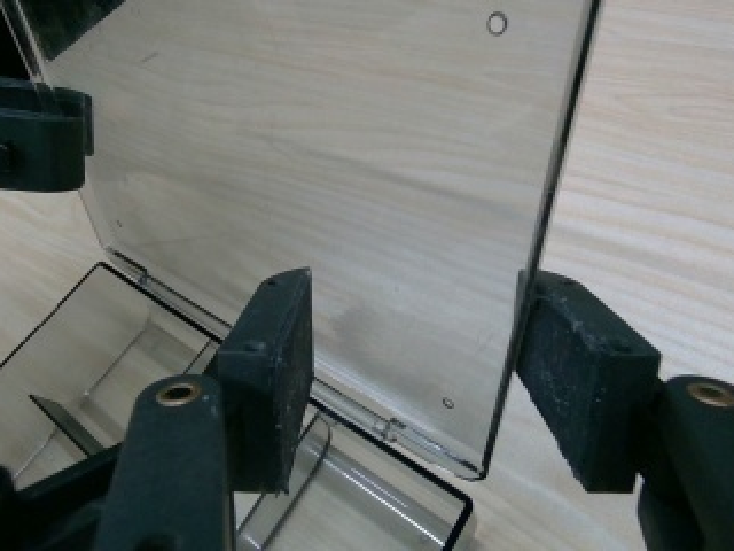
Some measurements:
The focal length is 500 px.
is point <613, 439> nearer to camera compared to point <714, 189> yes
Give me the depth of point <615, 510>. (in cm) approximately 15.9cm
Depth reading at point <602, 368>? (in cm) approximately 6.8cm
